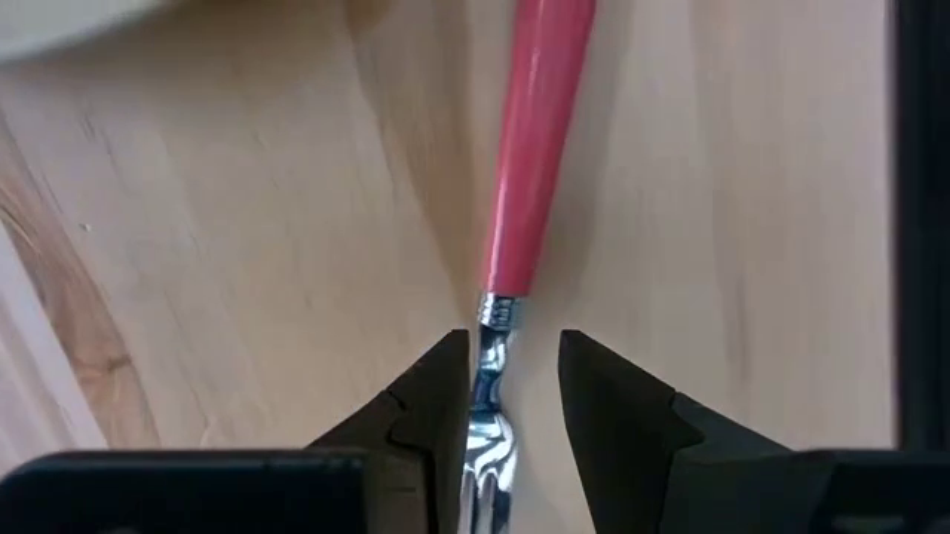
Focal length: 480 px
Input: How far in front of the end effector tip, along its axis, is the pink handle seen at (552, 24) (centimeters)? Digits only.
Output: 2.3
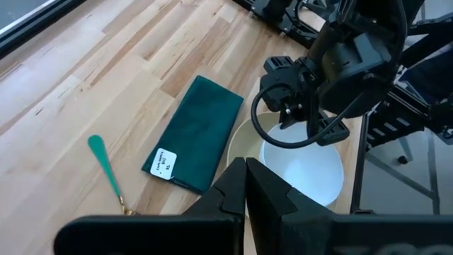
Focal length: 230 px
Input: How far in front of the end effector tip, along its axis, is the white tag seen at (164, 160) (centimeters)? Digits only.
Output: 25.8
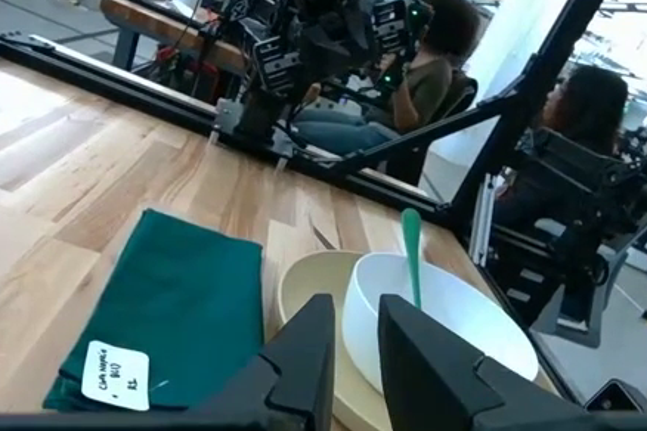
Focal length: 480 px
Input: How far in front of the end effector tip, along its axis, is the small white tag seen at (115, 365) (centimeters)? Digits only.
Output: 13.1
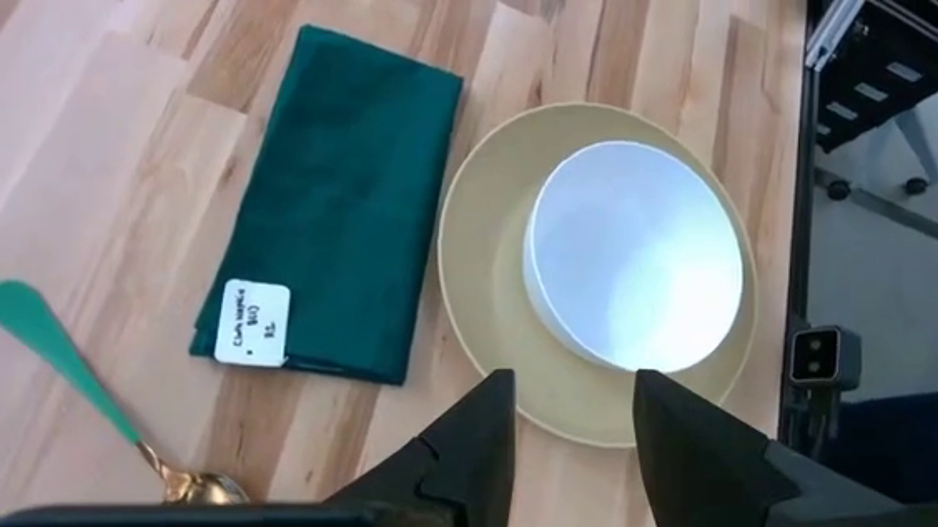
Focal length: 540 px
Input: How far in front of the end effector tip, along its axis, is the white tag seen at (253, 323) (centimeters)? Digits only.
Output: 19.1
